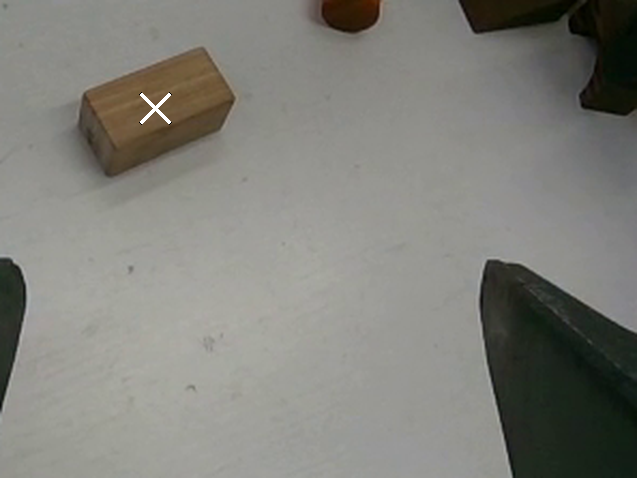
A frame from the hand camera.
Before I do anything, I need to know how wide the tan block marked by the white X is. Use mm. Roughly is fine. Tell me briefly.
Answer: Maybe 37 mm.
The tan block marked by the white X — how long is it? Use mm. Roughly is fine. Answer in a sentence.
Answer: It's 64 mm long.
